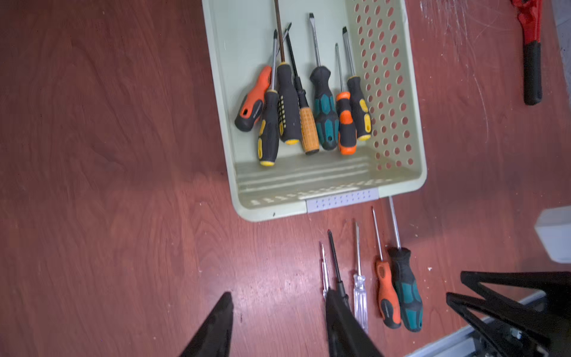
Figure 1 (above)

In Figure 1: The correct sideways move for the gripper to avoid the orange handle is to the left.
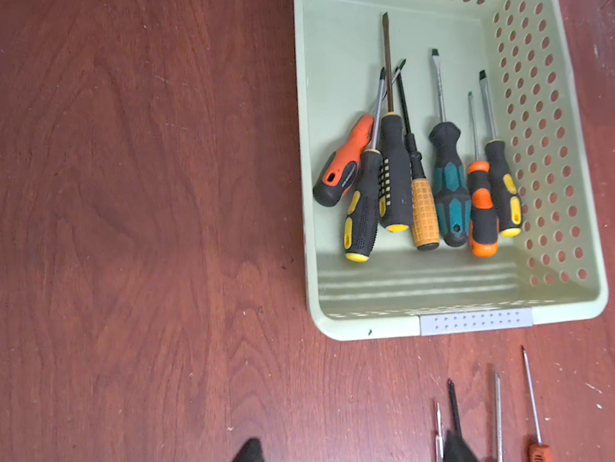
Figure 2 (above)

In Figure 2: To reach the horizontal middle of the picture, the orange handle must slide left.
